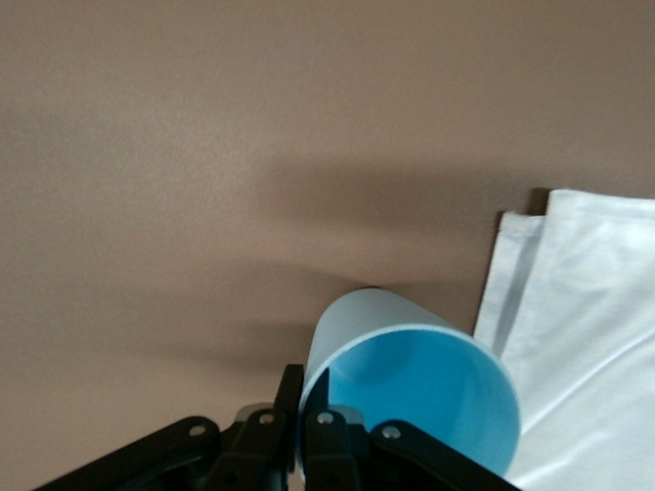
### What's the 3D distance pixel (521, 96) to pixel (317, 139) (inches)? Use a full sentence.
The real-world distance between pixel (521, 96) and pixel (317, 139) is approximately 4.0 inches.

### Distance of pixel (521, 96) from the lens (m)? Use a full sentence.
The depth of pixel (521, 96) is 0.191 metres.

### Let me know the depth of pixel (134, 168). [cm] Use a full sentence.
Looking through the camera, pixel (134, 168) is about 19.7 centimetres away.

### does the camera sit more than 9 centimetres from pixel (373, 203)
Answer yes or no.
Yes

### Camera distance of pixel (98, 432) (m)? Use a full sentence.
The distance from the camera to pixel (98, 432) is 0.222 metres.

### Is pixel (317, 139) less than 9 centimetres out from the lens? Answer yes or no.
No

